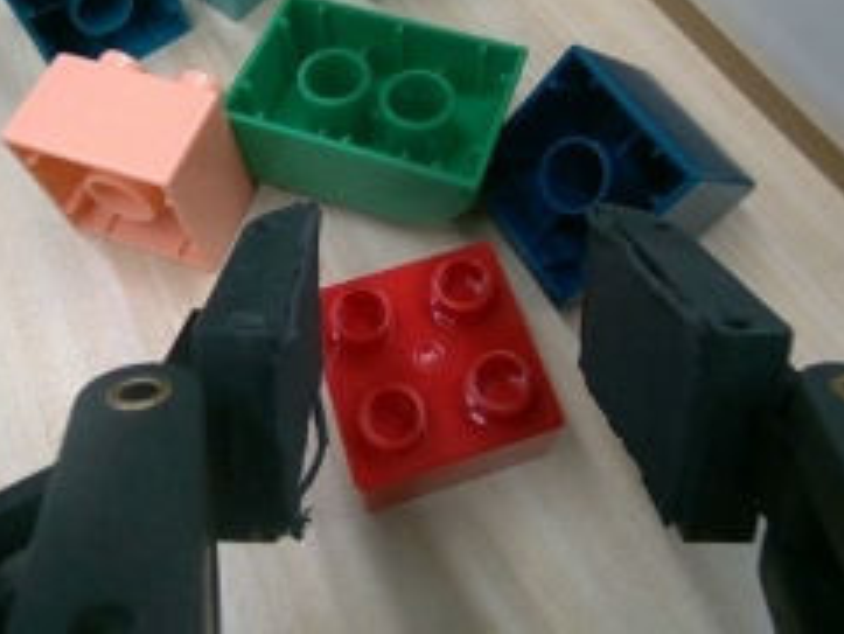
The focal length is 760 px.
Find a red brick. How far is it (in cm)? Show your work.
Position in the image: (443, 362)
Edge pixels: (398, 267), (467, 473)
Apparent span = sqrt((467 - 398)**2 + (473 - 267)**2) = 217 px
True span ~ 3.3 cm
Distance from the camera = focal length * true span / apparent span = 760 * 3.3 / 217 = 11.6 cm
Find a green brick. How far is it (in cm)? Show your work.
Position in the image: (379, 120)
Edge pixels: (234, 78), (496, 143)
Apparent span = sqrt((496 - 234)**2 + (143 - 78)**2) = 270 px
True span ~ 4.8 cm
Distance from the camera = focal length * true span / apparent span = 760 * 4.8 / 270 = 13.5 cm
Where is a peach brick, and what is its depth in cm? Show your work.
Position in the image: (120, 152)
Edge pixels: (19, 110), (255, 189)
Apparent span = sqrt((255 - 19)**2 + (189 - 110)**2) = 249 px
True span ~ 4.3 cm
Distance from the camera = focal length * true span / apparent span = 760 * 4.3 / 249 = 13.1 cm
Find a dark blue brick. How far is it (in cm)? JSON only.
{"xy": [611, 166], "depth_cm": 12.3}
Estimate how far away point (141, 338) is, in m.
0.139
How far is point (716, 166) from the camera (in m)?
0.120
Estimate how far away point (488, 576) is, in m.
0.117
